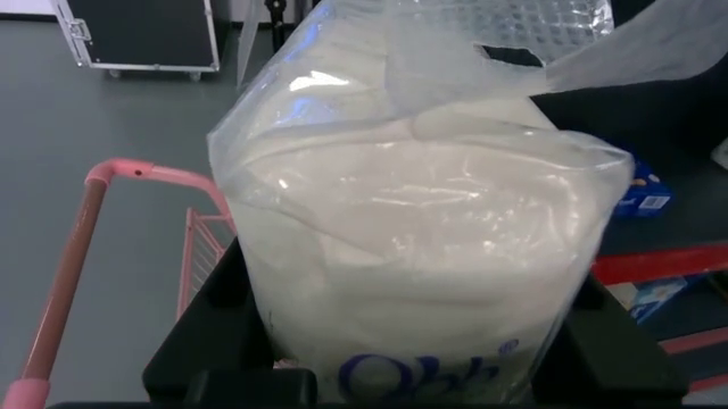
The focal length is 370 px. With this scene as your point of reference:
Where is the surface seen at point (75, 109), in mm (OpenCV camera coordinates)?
(-1588, -553, 2049)

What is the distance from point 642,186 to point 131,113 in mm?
2374

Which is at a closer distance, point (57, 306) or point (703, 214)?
point (57, 306)

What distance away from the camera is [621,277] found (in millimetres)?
517

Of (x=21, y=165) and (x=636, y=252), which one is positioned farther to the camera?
(x=21, y=165)

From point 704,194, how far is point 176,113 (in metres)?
2.325

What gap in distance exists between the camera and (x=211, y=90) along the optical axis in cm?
235.9

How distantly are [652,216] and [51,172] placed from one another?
224.2 centimetres

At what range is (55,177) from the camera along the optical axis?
1726mm

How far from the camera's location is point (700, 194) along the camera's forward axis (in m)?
0.654

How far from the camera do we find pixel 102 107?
2.099 metres

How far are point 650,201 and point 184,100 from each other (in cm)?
235.5

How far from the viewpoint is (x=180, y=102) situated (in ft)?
7.324

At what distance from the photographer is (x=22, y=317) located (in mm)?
1265

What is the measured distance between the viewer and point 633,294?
0.781m

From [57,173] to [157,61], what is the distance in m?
0.857

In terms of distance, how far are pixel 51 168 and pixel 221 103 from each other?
91.9cm

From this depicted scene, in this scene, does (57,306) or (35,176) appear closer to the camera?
(57,306)

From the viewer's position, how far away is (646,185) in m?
0.555

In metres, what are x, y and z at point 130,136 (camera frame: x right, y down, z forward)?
(-1.242, -0.389, 1.981)

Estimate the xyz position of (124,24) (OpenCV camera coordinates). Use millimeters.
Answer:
(-1287, -998, 2000)

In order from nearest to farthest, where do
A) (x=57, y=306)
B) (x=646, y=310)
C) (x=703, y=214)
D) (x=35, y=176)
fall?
(x=57, y=306)
(x=703, y=214)
(x=646, y=310)
(x=35, y=176)

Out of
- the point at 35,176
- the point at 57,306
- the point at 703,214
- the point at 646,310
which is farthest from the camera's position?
the point at 35,176
